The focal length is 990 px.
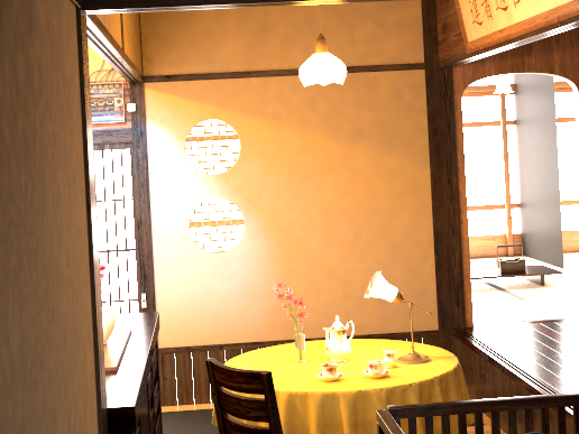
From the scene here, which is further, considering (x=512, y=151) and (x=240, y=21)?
(x=512, y=151)

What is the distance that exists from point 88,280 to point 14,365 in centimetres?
137

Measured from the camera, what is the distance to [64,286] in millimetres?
2874

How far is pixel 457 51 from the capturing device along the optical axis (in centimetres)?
704

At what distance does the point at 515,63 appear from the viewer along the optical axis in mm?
7649

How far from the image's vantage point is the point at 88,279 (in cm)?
345

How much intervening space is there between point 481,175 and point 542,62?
343 inches

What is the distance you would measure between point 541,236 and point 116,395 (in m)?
8.27

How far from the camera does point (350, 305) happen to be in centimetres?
766

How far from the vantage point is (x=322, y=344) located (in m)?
6.11

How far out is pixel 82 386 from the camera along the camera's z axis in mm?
3176

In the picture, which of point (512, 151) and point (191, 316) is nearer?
point (191, 316)

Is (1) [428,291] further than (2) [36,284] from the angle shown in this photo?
Yes

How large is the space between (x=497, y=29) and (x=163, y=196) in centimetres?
284

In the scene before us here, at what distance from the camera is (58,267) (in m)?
2.78

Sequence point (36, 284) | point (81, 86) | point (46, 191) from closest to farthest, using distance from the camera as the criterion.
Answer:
point (36, 284) < point (46, 191) < point (81, 86)

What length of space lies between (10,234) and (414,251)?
5.78 meters

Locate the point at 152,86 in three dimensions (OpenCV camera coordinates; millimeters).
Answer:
(-1034, -978, 7412)

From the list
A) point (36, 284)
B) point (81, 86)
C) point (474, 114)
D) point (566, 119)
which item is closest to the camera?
point (36, 284)

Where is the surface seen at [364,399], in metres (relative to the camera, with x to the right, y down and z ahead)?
(0.37, 0.90, 4.97)

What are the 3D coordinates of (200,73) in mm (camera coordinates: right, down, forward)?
(-673, -1083, 7435)

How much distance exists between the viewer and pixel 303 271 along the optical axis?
7609 mm

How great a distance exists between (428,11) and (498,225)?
9.25 meters
